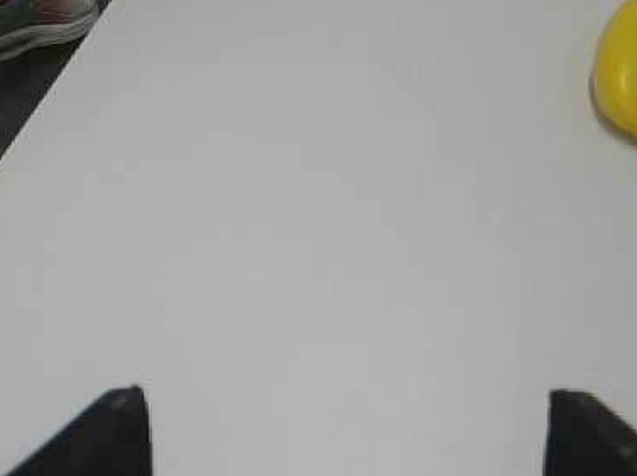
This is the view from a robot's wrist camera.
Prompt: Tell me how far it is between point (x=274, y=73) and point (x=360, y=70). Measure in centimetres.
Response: 4.9 centimetres

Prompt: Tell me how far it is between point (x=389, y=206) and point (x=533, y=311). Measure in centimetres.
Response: 8.7 centimetres

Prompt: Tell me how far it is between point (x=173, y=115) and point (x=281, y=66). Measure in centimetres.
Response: 6.8 centimetres

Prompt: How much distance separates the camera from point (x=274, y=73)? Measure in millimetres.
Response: 469 millimetres

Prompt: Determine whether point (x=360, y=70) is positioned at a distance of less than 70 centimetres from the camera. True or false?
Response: True

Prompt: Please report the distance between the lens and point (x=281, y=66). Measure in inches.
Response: 18.6 inches

